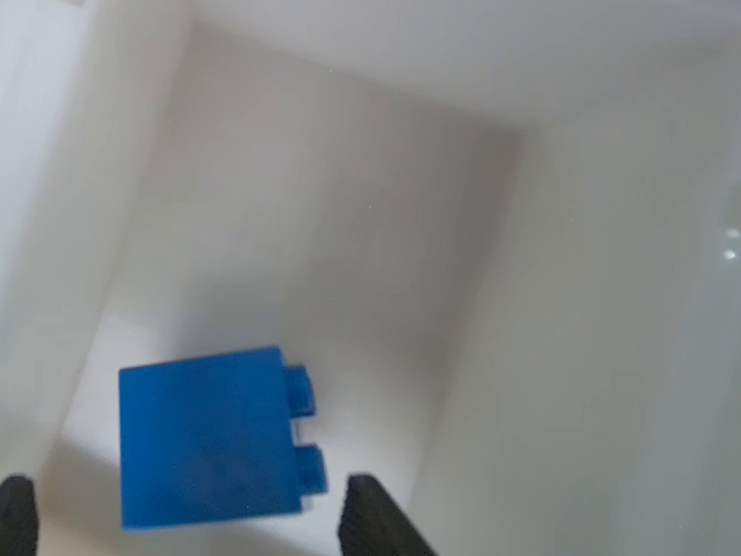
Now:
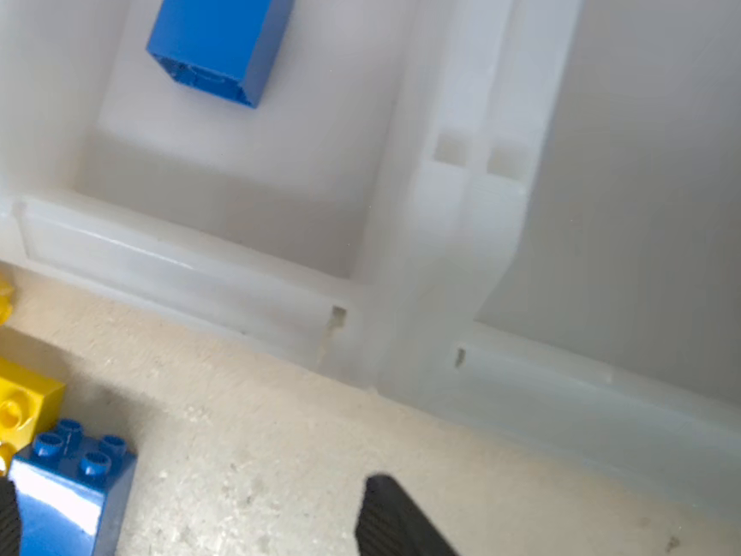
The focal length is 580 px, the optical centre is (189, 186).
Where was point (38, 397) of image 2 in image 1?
out of view
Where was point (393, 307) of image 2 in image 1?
out of view
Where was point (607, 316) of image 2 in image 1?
out of view
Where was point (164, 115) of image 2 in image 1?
hidden
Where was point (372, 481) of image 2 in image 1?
on the gripper
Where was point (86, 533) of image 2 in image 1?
out of view
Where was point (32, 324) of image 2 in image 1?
out of view
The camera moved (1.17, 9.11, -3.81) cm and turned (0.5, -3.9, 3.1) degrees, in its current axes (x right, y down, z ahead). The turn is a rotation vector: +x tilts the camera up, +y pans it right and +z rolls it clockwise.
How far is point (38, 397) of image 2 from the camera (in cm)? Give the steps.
Same point in image 1: out of view, so can't triangulate
Depth ~ 18.9 cm
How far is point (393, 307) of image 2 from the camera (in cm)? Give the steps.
Same point in image 1: out of view, so can't triangulate
Depth ~ 13.0 cm
